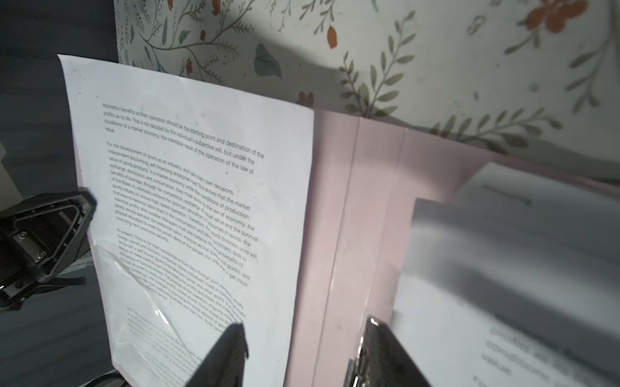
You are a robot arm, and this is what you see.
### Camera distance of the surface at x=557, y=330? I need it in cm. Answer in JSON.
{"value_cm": 8.4}

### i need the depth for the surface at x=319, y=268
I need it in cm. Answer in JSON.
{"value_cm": 15.2}

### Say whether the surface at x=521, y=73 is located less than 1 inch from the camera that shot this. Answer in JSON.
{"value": false}

